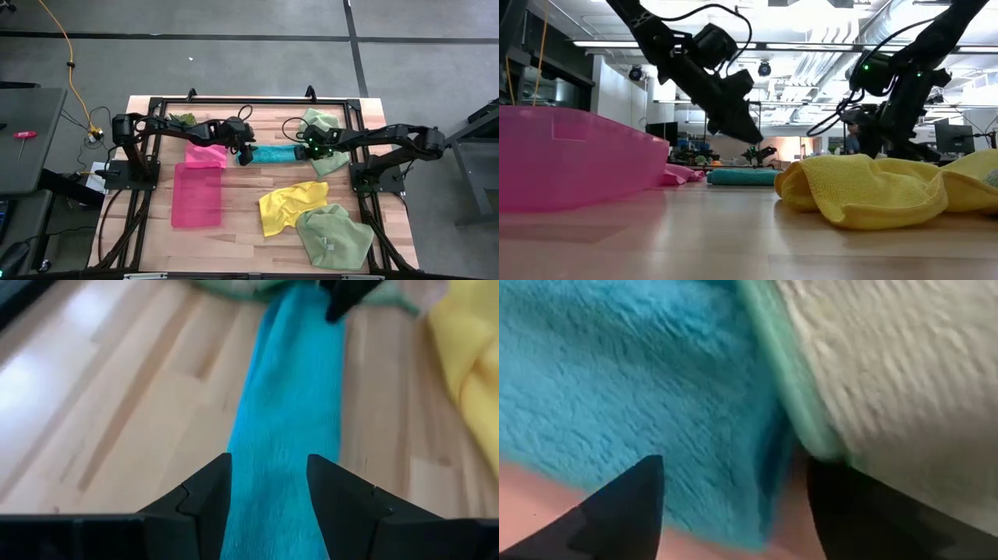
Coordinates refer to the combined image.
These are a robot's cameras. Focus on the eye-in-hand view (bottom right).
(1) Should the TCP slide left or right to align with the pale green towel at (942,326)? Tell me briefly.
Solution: Relative to the gripper, the pale green towel at (942,326) is on the right.
